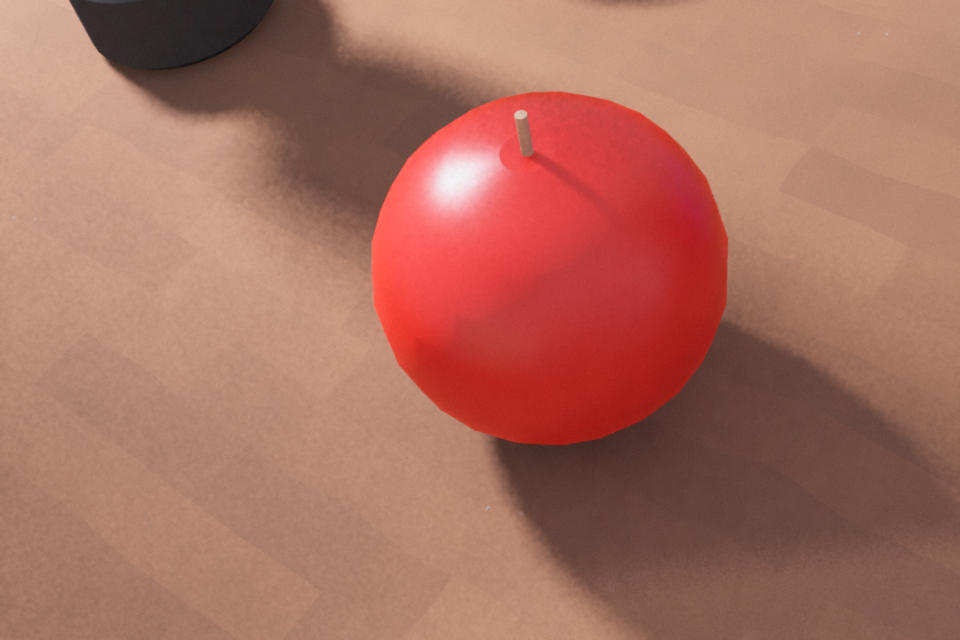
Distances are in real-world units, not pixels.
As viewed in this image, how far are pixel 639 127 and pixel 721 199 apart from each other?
8.1 cm

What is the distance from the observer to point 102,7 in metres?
0.359

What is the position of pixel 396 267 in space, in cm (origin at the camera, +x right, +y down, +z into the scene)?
(-1.7, -1.1, 23.0)

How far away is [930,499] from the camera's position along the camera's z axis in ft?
0.799

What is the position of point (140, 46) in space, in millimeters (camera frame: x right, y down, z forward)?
(-113, -91, 369)

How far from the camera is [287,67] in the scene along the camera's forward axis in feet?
1.219

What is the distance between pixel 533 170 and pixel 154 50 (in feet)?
0.658

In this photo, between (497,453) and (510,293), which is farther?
(497,453)

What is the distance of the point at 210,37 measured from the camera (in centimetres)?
37.2

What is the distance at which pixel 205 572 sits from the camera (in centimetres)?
26.2

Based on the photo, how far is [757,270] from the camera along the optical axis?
11.37 inches

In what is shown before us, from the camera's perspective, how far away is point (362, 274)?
311 millimetres

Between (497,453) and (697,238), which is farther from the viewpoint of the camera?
(497,453)

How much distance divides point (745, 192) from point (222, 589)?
0.172 m

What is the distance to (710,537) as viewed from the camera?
0.247 m

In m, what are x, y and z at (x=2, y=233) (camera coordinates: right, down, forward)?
(-0.148, -0.027, 0.345)

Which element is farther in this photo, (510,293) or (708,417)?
(708,417)

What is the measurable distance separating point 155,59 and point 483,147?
19.0 centimetres

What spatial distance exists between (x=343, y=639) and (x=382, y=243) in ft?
0.289

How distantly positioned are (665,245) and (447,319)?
0.149ft

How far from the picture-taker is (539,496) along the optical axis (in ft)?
0.852
